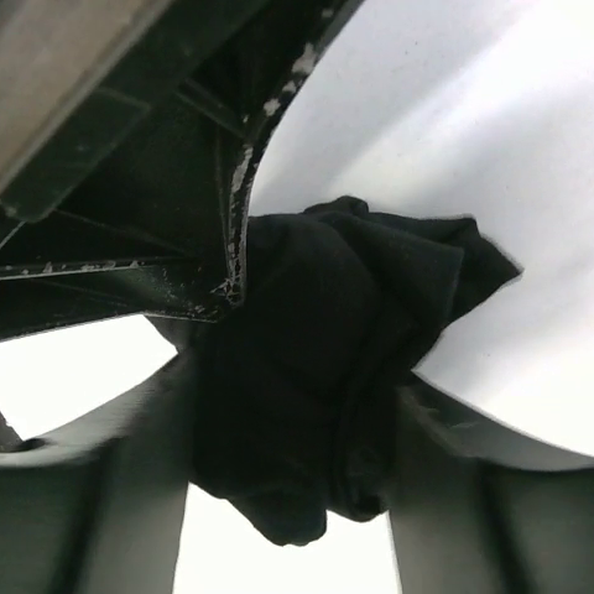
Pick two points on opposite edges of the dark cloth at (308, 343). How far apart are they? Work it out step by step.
Physical size ≈ 9.9 cm
Endpoints: (222, 498), (382, 214)
Size in the image = sqrt((382 - 222)^2 + (498 - 214)^2) = 326 px
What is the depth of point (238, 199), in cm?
8.9
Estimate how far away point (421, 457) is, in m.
0.09
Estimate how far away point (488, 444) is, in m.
0.07
